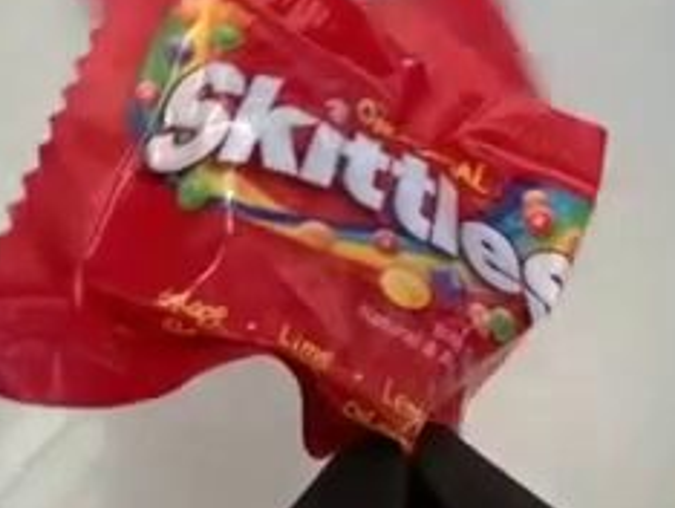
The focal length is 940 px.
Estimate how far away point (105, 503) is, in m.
0.187
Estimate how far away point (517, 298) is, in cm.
10.6
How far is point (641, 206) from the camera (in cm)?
21.5
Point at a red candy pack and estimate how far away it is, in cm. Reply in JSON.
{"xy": [310, 203], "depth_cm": 10.6}
